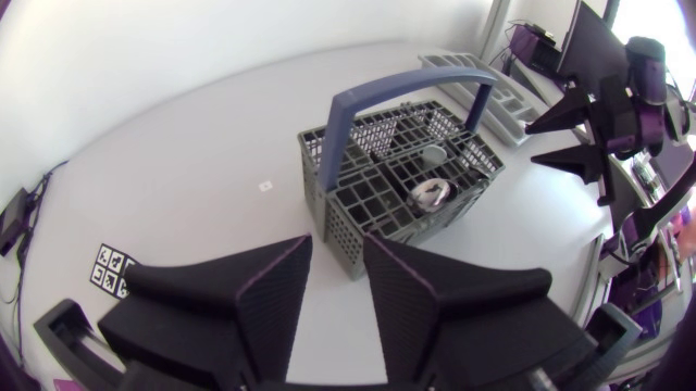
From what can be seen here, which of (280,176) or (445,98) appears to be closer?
(280,176)

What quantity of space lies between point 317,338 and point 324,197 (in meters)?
0.165

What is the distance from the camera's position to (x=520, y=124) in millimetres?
531

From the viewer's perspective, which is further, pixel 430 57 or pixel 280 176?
pixel 430 57

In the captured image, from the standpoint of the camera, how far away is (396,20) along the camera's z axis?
2.449ft

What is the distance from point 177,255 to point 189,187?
117 millimetres

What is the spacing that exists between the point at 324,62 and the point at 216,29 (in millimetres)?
305

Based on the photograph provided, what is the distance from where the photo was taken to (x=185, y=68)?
1.560ft

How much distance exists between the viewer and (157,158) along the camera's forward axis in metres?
0.377

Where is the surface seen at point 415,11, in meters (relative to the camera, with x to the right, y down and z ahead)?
(0.301, -0.639, 0.760)

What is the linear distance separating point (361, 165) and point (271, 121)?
0.279 meters

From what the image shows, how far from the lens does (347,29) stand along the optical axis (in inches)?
26.70

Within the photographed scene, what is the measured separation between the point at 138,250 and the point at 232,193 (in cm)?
18.0

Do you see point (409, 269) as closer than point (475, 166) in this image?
Yes

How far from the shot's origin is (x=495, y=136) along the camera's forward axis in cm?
49.6

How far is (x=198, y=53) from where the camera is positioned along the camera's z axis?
47.1 cm

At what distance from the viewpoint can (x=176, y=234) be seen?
0.294 meters

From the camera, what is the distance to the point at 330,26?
0.636m

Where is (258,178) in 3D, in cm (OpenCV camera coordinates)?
(-12.3, 0.2, 36.8)

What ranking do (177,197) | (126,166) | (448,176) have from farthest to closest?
(126,166), (177,197), (448,176)

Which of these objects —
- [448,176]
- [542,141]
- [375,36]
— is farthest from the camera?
[375,36]

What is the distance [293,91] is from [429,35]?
75.9 cm

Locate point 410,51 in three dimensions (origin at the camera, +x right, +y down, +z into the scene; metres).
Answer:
(0.253, -0.437, 0.752)
